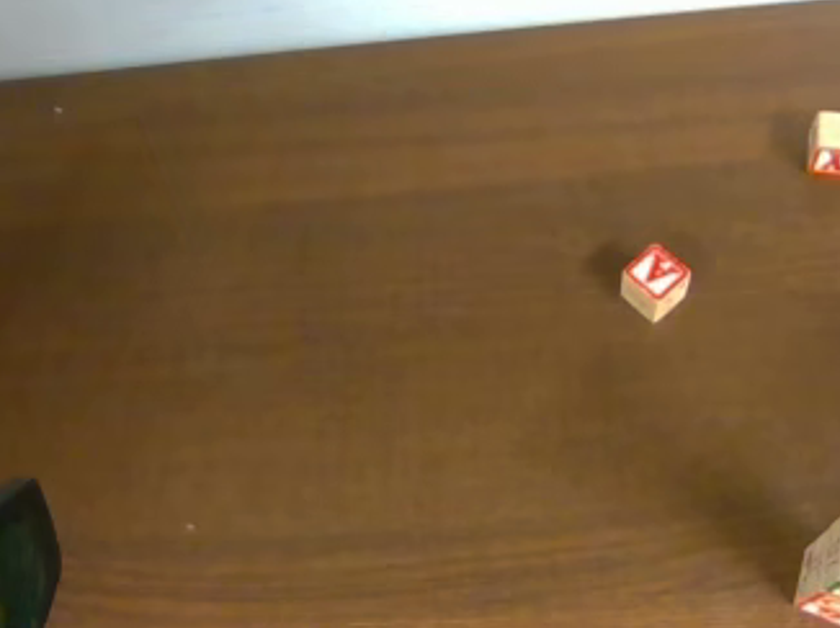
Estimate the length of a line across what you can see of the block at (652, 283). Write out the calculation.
Actual size ~ 3.7 cm
Opposite edges: (632, 304), (676, 261)
Size in the image = sqrt((676 - 632)**2 + (304 - 261)**2) = 62 px
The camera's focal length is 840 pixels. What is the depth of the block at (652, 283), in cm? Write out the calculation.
Depth = focal length * actual size / size in the image = 840 * 3.7 / 62 = 50.1 cm
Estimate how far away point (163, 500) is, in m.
0.490
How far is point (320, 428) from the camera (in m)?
0.506
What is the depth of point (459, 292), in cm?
54.8
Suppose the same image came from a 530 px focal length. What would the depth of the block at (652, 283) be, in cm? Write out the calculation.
Depth = focal length * actual size / size in the image = 530 * 3.7 / 62 = 31.6 cm
